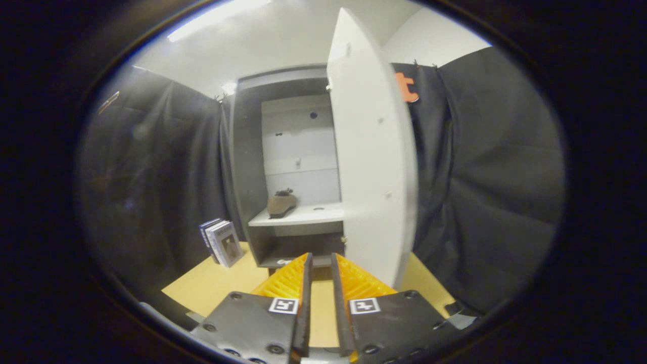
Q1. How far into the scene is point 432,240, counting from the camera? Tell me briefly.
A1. It's 0.935 m away.

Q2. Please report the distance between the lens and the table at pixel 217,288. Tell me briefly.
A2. About 0.458 m.

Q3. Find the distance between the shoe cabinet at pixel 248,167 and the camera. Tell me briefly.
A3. Depth: 0.560 m.

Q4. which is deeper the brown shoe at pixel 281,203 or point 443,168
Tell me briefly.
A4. It would be point 443,168.

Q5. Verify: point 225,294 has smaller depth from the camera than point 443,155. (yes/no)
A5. Yes

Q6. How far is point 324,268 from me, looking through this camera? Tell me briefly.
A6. Somewhere near 0.624 m.

